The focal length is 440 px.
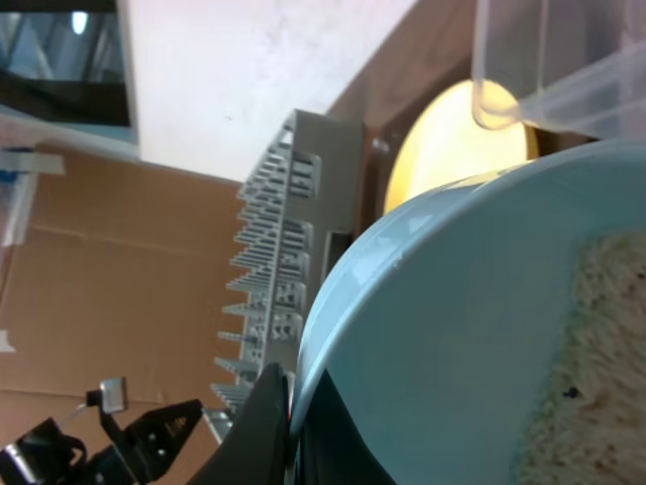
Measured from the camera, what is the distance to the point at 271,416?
71 millimetres

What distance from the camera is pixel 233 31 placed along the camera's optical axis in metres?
0.62

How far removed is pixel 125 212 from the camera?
108.1cm

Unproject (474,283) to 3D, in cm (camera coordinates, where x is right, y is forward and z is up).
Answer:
(3.7, 10.9, -1.0)

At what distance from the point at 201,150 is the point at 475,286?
3.313ft

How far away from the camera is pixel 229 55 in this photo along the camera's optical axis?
677 millimetres

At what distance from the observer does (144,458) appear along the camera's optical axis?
0.48 m

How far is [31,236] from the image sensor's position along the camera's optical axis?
100.0 cm

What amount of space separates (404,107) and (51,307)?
3.070 ft

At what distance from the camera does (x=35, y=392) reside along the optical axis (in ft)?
3.13

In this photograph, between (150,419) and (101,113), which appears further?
(101,113)

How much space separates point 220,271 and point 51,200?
0.45 m

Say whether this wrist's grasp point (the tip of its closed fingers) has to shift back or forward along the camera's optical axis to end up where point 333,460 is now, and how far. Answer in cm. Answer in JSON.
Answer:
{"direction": "back", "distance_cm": 3.4}

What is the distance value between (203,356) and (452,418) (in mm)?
1046

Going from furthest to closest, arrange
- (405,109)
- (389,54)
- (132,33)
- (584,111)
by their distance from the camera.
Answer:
(132,33) > (389,54) > (405,109) > (584,111)

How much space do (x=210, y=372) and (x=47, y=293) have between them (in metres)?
0.44

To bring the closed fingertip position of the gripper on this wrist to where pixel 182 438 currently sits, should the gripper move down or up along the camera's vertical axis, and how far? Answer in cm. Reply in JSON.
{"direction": "down", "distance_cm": 19.5}

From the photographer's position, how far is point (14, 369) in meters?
0.95

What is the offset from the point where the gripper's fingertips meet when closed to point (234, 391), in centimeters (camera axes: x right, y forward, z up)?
(-16.2, 72.9, -25.0)

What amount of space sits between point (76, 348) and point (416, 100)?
0.95 meters

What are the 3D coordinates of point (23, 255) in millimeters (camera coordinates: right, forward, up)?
(-718, 989, -31)

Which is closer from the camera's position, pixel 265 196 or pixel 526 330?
pixel 526 330

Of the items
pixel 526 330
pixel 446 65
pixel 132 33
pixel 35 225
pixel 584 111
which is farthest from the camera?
pixel 35 225

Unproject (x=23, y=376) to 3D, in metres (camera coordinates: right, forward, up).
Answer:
(-0.692, 0.952, -0.310)

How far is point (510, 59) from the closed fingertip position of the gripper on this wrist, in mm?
202

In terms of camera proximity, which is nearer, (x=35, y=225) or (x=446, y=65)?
(x=446, y=65)

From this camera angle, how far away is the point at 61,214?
1.03m
